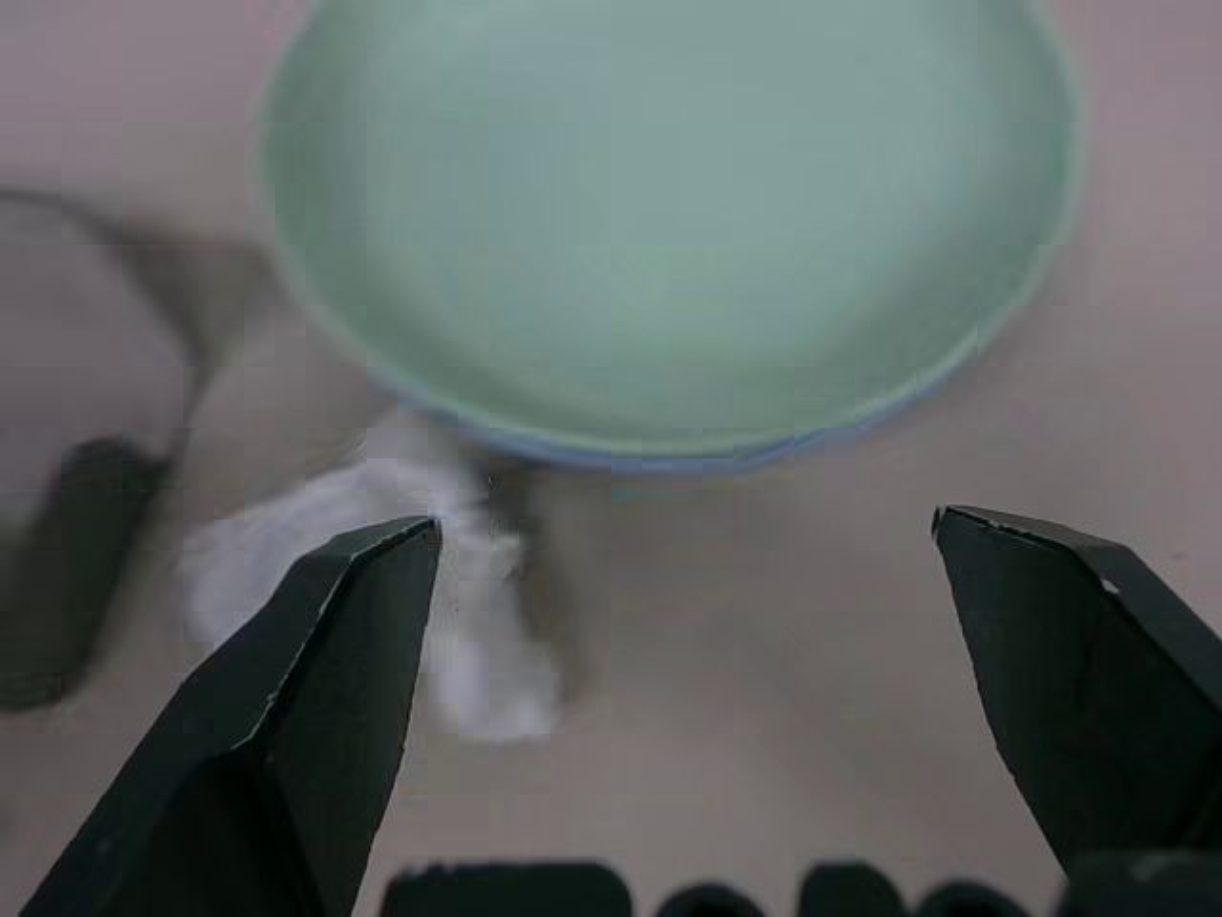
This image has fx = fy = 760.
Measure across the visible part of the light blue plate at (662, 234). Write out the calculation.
Actual span ≈ 17.1 cm
Opposite edges: (275, 234), (1056, 234)
Apparent span = 1056 - 275 = 781 px
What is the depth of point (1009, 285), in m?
0.153
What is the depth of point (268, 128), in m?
0.184
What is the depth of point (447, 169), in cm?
20.1
